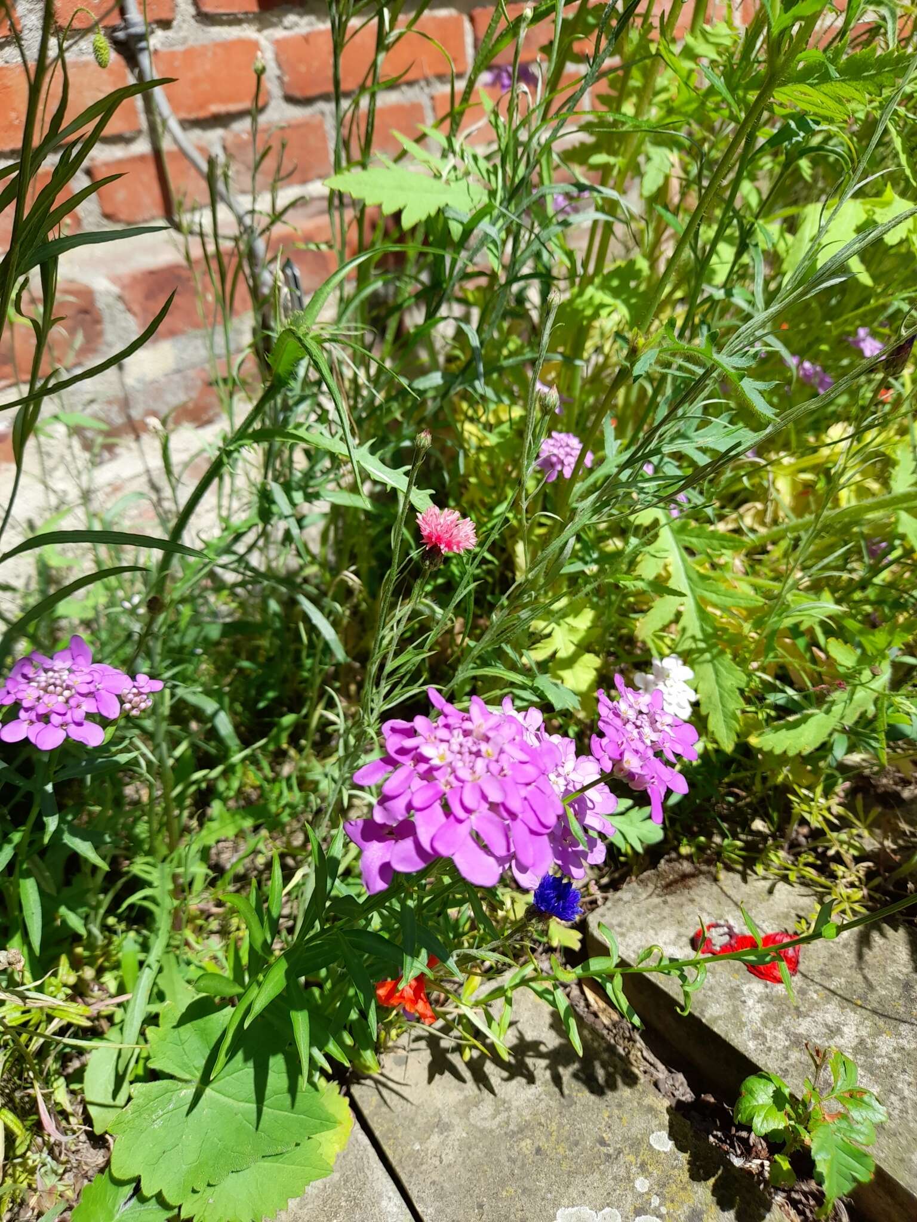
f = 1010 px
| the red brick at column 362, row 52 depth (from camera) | 41.5in |
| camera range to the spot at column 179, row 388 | 41.9in |
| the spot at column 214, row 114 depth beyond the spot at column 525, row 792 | 16.6in |
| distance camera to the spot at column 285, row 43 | 39.1in |
